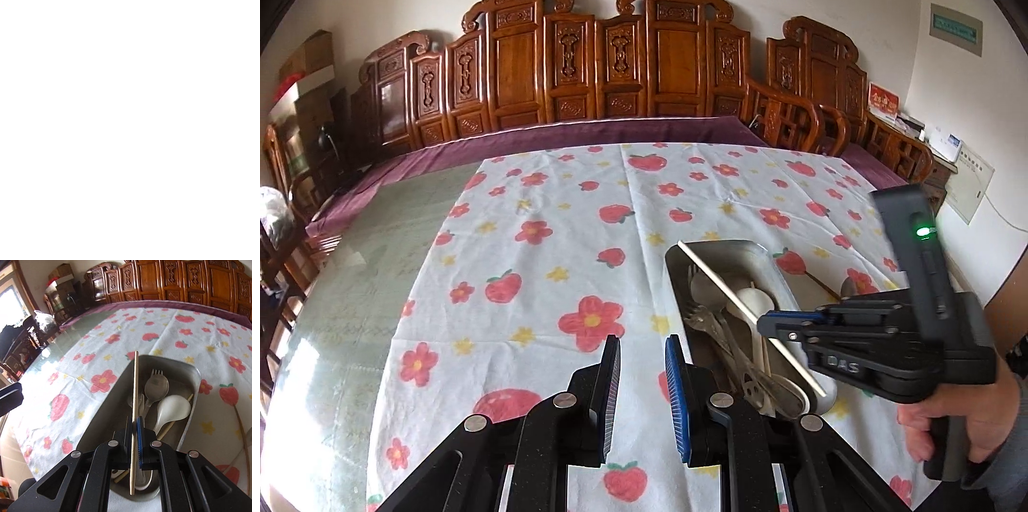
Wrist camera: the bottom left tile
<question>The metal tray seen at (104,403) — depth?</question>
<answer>172mm</answer>
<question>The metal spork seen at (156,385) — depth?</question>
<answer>203mm</answer>
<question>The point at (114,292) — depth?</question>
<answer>1118mm</answer>
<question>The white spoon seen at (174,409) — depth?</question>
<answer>158mm</answer>
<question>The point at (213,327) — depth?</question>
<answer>304mm</answer>
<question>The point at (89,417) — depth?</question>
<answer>226mm</answer>
